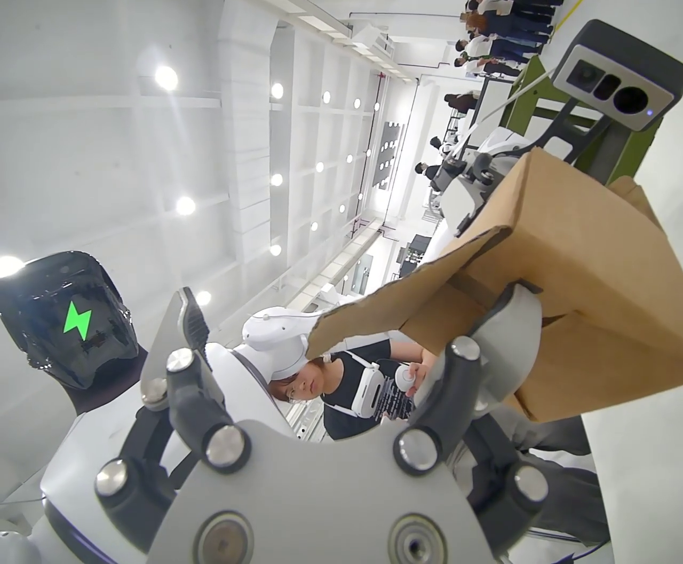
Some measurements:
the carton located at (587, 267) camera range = 2.8 in.
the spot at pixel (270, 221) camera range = 212.6 in.
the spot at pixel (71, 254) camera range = 15.5 in.
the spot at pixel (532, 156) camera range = 4.3 in.
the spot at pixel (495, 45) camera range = 124.5 in.
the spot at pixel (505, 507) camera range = 2.2 in.
